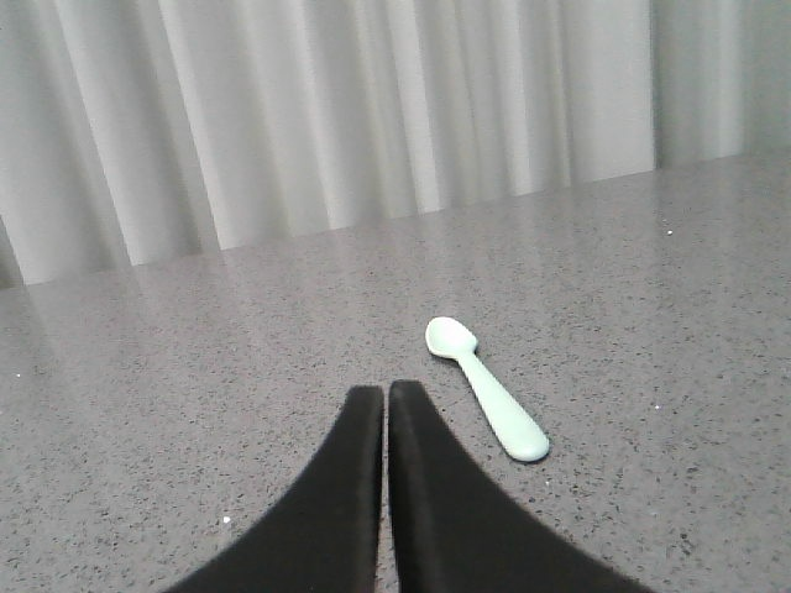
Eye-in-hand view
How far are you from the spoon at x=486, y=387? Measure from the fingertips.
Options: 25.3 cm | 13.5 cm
25.3 cm
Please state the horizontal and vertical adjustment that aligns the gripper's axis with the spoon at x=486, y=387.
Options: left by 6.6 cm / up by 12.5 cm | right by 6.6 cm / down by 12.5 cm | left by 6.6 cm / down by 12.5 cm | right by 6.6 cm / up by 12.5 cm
right by 6.6 cm / down by 12.5 cm
